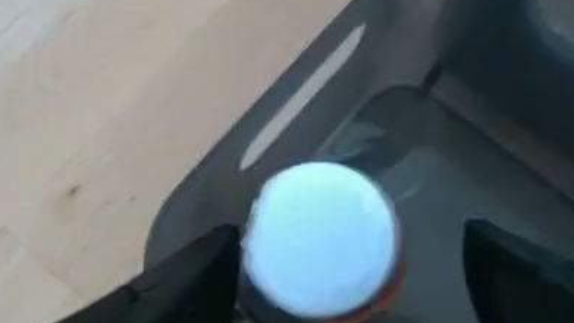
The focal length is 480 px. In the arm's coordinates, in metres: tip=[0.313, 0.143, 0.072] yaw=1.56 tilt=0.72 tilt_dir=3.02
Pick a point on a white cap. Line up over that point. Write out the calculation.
White cap: at (273, 254)
Spot straight below the gripper: (348, 238)
Error right in the image ≈ -0.018 m
Error up in the image ≈ -0.005 m
Image right, in the arm's axes = (cos(yaw), sin(yaw)) = (cos(1.56), sin(1.56)) = (0.011, 1.000)
Image up, in the arm's axes = (-sin(yaw), cos(yaw)) = (-1.000, 0.011)
Move = error right × image right + error up × image up = -0.018 × (0.011, 1.000) + (-0.005) × (-1.000, 0.011) = (0.005, -0.018) m
Goal = tip + move = (0.313, 0.143) + (0.005, -0.018) = (0.318, 0.125) m
Length of the move = √(0.005² + (-0.018)²) = 0.019 m
Lined up to begin with (within 0.02 m)? 0.019 < 0.02, so yes
